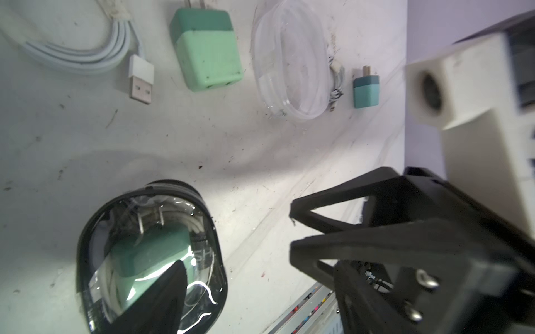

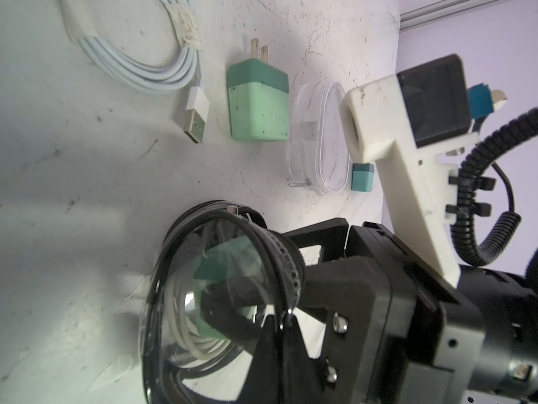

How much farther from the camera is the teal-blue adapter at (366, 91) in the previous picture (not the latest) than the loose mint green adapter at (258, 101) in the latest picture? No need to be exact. 16 cm
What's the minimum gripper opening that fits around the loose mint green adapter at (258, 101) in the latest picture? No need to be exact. approx. 4 cm
